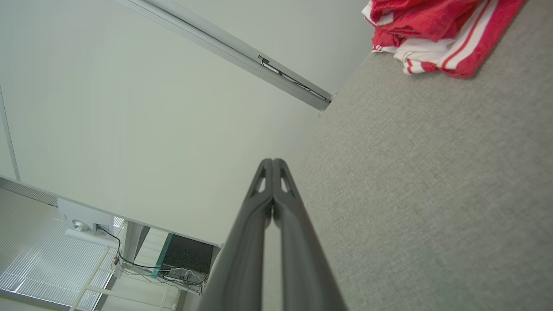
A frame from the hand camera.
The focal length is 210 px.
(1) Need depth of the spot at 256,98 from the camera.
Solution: About 68.3 cm
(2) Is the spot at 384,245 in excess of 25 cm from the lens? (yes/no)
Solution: No
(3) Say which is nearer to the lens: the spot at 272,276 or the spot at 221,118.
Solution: The spot at 272,276
